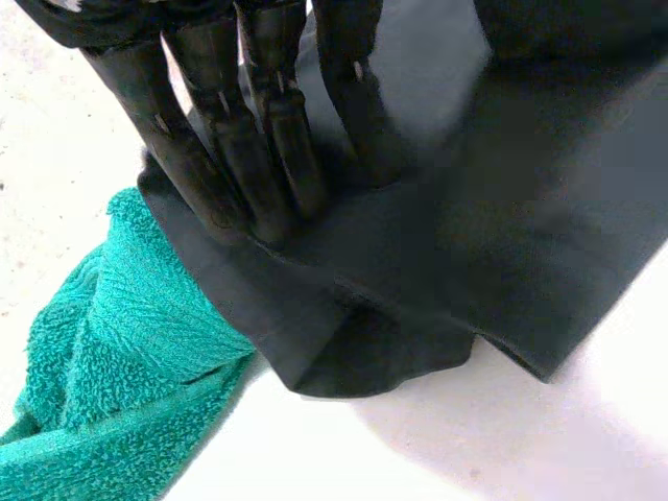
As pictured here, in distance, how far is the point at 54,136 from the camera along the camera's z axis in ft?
1.640

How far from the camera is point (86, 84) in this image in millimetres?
506

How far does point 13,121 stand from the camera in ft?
1.551

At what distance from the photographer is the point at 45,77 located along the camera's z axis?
1.577ft

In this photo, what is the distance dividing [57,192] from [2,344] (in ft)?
0.629

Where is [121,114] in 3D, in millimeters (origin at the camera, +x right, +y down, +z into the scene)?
(-282, -185, 537)

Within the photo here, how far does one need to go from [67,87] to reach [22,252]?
8.35 inches

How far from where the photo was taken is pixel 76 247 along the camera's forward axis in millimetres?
530

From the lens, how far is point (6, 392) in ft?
1.315

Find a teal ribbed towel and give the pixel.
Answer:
(114, 365)

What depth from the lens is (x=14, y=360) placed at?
1.416ft

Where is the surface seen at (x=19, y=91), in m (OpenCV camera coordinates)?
(-0.365, -0.188, 0.469)

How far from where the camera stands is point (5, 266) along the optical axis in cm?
50.2
